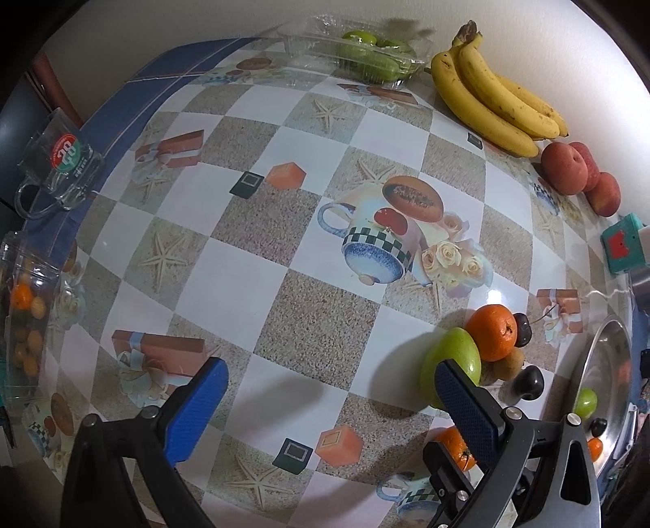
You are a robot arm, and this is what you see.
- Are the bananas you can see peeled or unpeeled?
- The bananas are unpeeled.
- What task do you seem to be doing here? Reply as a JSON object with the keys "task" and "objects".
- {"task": "picking up or sorting items on a table", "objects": "fruit"}
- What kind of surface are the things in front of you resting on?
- A table with a patterned, checkered tablecloth
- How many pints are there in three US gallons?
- There are 24 US pints in three US gallons.
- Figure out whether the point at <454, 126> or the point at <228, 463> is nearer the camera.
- The point at <228, 463>
